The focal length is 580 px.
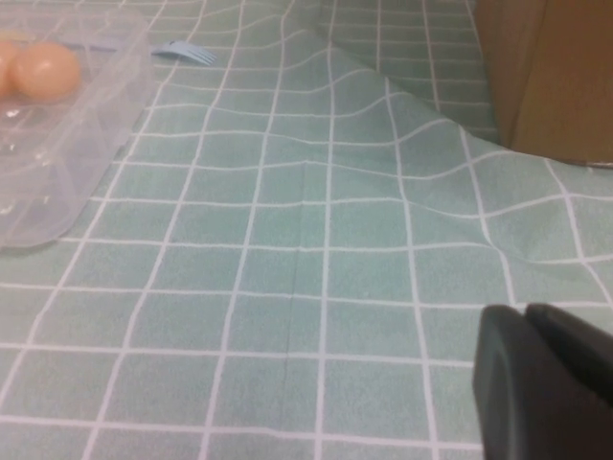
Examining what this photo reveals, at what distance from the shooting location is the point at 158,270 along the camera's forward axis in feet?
1.032

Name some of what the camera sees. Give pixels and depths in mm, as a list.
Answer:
- brown box (546, 67): 336 mm
- egg (43, 72): 421 mm

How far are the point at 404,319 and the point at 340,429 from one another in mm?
68

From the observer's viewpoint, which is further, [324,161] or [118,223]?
[324,161]

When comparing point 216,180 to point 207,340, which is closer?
point 207,340

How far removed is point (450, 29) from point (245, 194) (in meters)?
0.317

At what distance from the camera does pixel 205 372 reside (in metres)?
0.263

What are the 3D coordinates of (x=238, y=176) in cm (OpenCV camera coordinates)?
(-3.9, -3.9, 37.7)

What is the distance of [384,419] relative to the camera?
244 mm

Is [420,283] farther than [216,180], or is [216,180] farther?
[216,180]

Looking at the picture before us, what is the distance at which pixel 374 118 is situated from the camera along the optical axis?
0.420 metres

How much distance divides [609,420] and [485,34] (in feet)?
1.632

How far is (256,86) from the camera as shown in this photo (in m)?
0.470

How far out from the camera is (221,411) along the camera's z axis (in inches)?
9.77

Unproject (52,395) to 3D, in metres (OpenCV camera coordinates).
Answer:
(-0.108, 0.070, 0.257)

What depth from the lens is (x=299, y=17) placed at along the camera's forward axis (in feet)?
1.872

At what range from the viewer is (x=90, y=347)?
0.276 m

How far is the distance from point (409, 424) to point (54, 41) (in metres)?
0.395
